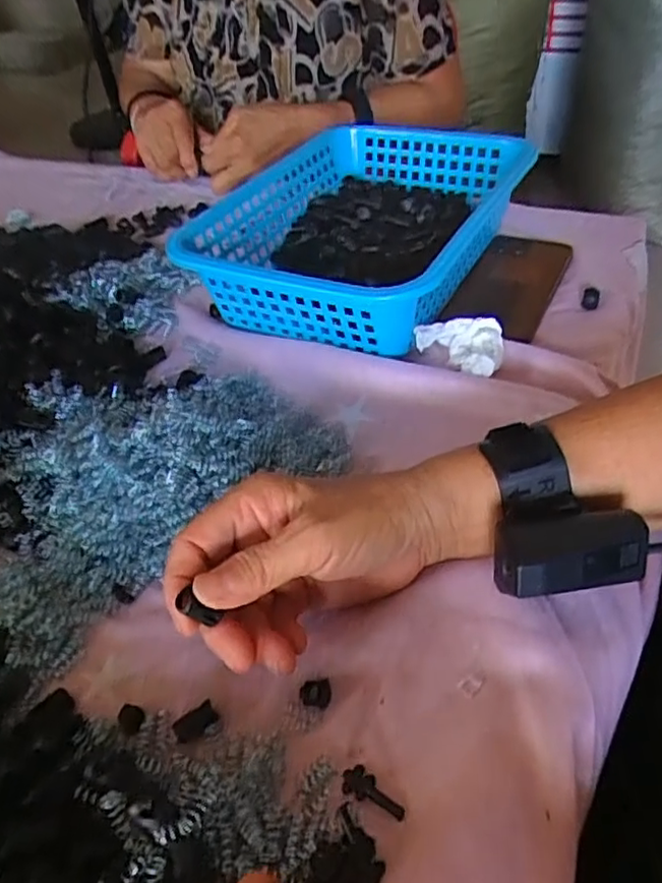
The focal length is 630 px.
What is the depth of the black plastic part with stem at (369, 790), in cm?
26.5
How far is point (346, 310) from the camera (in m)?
0.505
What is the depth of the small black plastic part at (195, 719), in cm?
28.8
